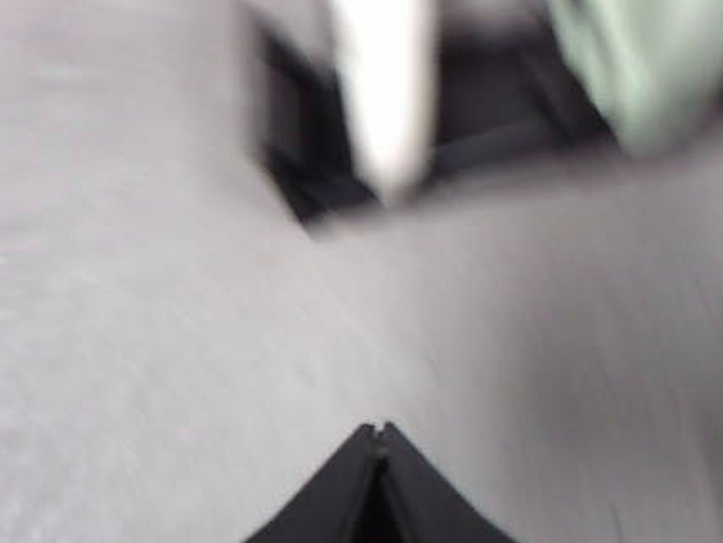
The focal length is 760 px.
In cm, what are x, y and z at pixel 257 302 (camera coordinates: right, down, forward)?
(-6.5, 1.9, 47.6)

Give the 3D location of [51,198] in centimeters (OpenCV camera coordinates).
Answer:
(-23.1, -5.4, 57.7)

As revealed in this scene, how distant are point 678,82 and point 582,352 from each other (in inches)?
5.61

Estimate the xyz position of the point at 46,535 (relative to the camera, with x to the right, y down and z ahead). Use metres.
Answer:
(-0.180, 0.151, 0.436)

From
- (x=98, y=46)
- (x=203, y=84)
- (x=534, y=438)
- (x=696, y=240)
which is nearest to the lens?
(x=534, y=438)

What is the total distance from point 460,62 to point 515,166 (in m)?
0.109

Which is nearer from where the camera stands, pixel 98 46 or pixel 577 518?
pixel 577 518

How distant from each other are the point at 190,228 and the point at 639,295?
293 millimetres

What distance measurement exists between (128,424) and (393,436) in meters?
0.371

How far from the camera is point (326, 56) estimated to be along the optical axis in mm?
575

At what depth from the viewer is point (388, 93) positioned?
0.363m

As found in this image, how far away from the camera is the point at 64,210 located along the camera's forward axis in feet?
1.860

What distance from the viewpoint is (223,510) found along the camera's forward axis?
414 mm

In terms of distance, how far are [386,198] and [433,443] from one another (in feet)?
0.511

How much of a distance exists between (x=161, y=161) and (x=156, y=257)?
0.085 m

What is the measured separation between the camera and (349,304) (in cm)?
45.7

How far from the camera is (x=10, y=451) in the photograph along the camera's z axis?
0.472 metres

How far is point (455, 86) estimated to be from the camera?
1.699 feet

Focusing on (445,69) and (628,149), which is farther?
(445,69)

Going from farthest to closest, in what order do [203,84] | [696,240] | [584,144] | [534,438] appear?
[203,84] → [584,144] → [696,240] → [534,438]

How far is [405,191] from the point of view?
18.49 inches

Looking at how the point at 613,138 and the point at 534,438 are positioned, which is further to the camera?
the point at 613,138

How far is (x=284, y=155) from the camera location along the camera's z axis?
17.20 inches
